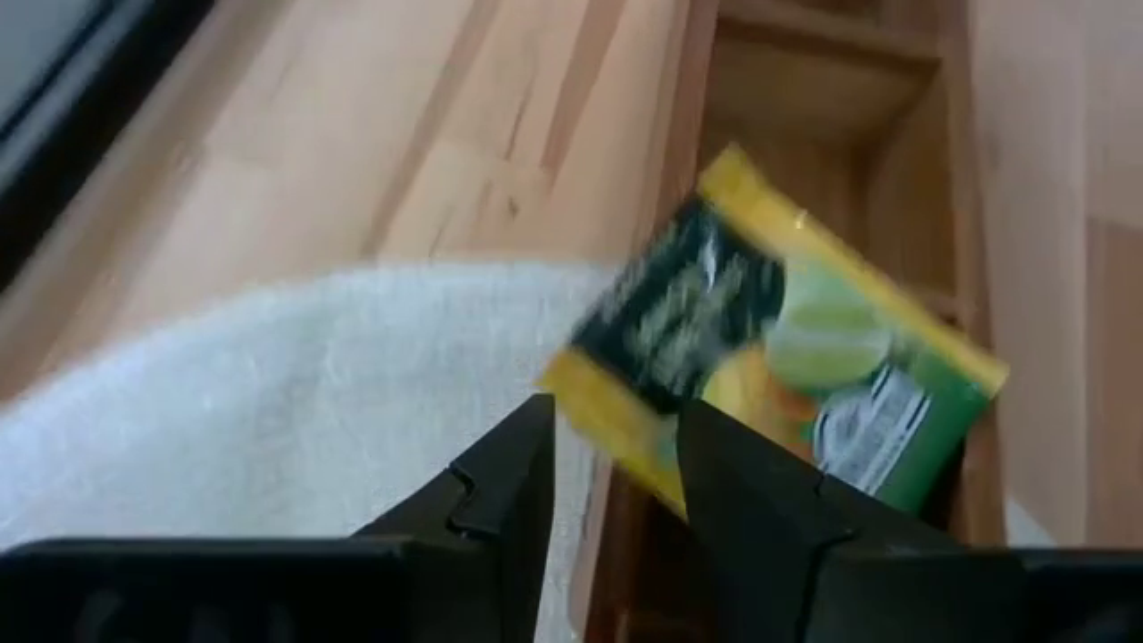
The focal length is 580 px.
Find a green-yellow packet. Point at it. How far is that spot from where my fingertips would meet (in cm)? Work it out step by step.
Where the fingertips would meet: at (629, 427), depth ≈ 11.0 cm
Green-yellow packet: at (747, 320), depth ≈ 11.7 cm
Ahead = object depth - fingertip depth = 11.7 - 11.0 = 0.7 cm
Right of the fingertips ≈ 2.5 cm
Down from the fingertips ≈ -2.0 cm
Distance = √(ahead² + right² + down²) = √(0.7² + 2.5² + (-2.0)²) = 3.3 cm
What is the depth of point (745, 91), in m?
0.181
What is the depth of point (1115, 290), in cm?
19.0
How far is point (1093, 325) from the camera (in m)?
0.185
